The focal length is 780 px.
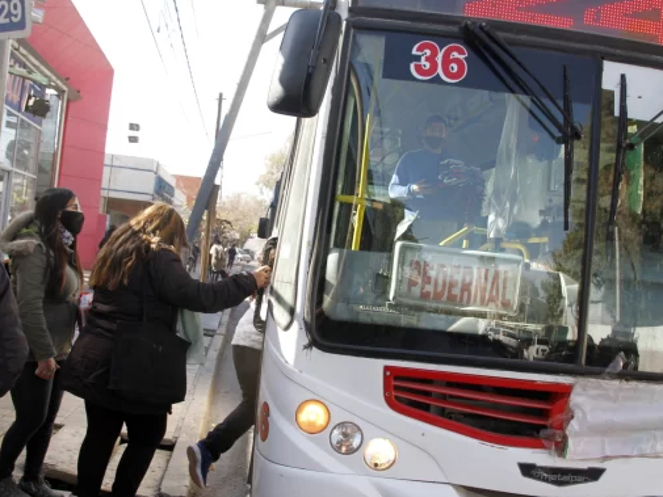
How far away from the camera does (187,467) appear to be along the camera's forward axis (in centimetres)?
538

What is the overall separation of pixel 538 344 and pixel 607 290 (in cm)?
39

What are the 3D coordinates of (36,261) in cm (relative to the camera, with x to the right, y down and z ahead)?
(-149, 7, 392)

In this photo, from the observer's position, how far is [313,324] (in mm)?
3304

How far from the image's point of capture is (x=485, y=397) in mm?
3236

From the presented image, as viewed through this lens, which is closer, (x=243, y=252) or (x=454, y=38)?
(x=454, y=38)

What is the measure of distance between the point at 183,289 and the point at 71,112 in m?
19.4

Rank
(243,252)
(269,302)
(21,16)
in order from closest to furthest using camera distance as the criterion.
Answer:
1. (269,302)
2. (21,16)
3. (243,252)

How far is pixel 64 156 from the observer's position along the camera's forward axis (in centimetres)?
2208

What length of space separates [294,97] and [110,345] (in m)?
1.46

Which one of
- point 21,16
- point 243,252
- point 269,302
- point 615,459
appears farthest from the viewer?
point 243,252

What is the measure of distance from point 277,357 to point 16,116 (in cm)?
1510

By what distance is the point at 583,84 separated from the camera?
138 inches

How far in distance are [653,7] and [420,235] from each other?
156 cm

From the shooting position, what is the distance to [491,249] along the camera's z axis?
3.41 metres

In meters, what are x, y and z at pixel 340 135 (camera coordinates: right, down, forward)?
(0.04, -0.49, 3.42)

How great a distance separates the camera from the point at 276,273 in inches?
157

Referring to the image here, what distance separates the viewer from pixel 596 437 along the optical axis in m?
3.24

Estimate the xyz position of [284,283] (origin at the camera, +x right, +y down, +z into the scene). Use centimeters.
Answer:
(-22, 17, 370)

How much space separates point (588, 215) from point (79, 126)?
2049 cm

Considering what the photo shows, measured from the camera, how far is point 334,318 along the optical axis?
10.9 ft

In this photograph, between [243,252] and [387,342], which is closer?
[387,342]
